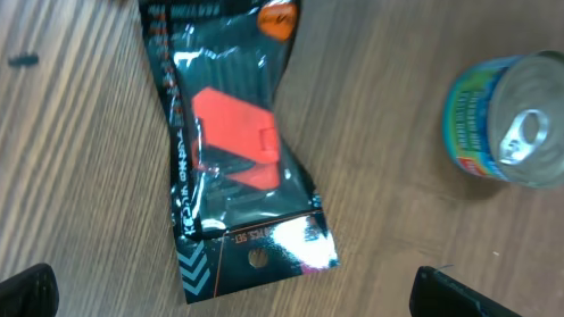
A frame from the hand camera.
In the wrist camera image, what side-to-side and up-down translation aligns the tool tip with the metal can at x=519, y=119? 15.4 cm right and 0.3 cm up.
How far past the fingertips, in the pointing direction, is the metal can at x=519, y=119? 11.6 cm.
